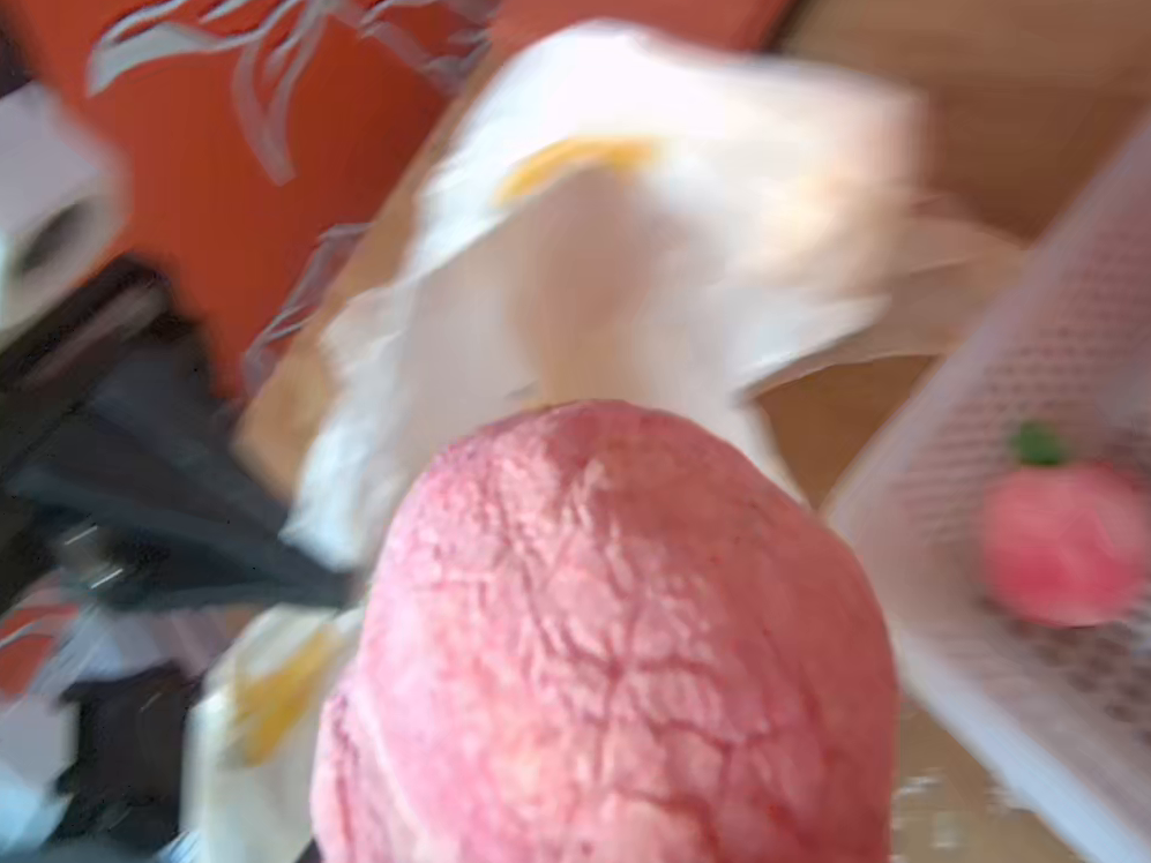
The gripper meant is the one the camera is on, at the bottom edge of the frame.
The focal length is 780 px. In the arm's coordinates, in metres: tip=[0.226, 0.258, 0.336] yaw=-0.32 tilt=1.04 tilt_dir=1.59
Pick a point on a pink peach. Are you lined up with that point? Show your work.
Pink peach: at (611, 751)
Spot straight below the gripper: (595, 850)
Offset right in the picture ~ 0.020 m
Offset up in the picture ~ 0.007 m
Picture right, in the arm's axes = (cos(yaw), sin(yaw)) = (cos(-0.32), sin(-0.32)) = (0.949, -0.315)
Picture up, in the arm's axes = (-sin(yaw), cos(yaw)) = (0.315, 0.949)
Move = offset right * picture right + offset up * picture up = 0.020 * (0.949, -0.315) + 0.007 * (0.315, 0.949) = (0.021, 0.000) m
New position = tip + move = (0.226, 0.258) + (0.021, 0.000) = (0.247, 0.258) m
Length of the move = sqrt(0.021**2 + 0.000**2) = 0.021 m
Lined up (within 0.02 m)? 0.021 >= 0.02, so no
